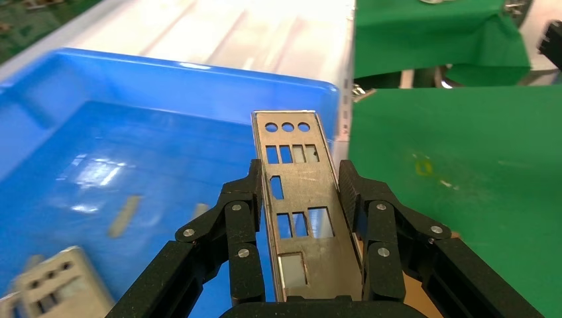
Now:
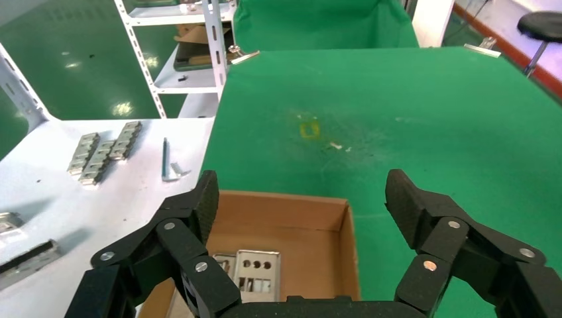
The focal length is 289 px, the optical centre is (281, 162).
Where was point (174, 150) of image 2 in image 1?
hidden
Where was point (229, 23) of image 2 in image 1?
hidden
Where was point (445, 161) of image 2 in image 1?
[543, 205]
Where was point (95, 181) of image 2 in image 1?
hidden
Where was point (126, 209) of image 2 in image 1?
hidden
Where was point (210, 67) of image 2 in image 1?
hidden
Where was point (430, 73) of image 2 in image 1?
[537, 116]
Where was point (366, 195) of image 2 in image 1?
[470, 227]
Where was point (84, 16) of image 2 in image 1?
hidden
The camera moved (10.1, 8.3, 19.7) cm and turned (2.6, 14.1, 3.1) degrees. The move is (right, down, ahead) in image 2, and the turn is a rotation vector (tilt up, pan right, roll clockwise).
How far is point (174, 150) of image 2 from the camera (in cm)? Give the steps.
Match in image 1: hidden, so can't triangulate
Depth ~ 61.6 cm
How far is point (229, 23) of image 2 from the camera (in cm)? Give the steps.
Match in image 1: hidden, so can't triangulate
Depth ~ 123.4 cm
